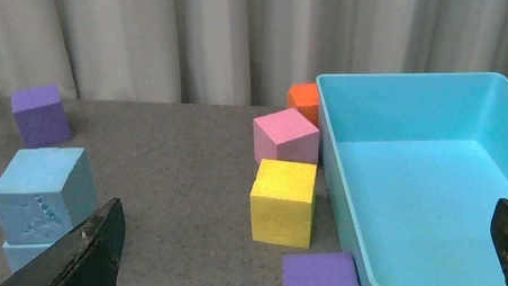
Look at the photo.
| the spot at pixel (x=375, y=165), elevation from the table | 0 millimeters |
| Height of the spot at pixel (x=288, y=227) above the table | 25 millimeters |
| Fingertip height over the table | 280 millimeters |
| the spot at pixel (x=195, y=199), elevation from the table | 0 millimeters |
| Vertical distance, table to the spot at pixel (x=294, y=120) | 64 millimeters |
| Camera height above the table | 350 millimeters |
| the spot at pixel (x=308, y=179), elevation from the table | 63 millimeters |
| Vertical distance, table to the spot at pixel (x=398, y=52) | 89 millimeters |
